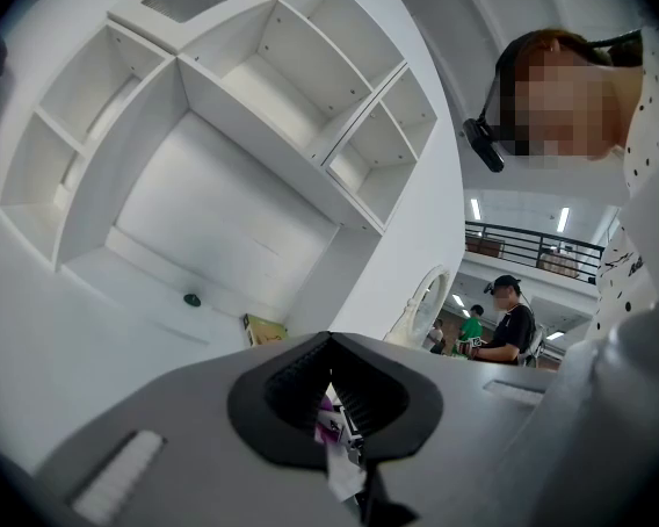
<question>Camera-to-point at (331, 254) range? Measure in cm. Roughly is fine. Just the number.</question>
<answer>67</answer>
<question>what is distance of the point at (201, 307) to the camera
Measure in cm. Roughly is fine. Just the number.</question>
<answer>46</answer>
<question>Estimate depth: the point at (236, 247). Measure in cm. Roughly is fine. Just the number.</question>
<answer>54</answer>
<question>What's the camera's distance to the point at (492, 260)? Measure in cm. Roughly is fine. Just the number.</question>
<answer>279</answer>
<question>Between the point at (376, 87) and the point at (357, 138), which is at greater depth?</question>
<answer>point at (357, 138)</answer>
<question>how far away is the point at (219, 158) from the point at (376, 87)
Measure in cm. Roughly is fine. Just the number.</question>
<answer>52</answer>
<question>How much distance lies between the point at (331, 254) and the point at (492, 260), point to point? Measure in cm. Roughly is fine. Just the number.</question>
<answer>392</answer>
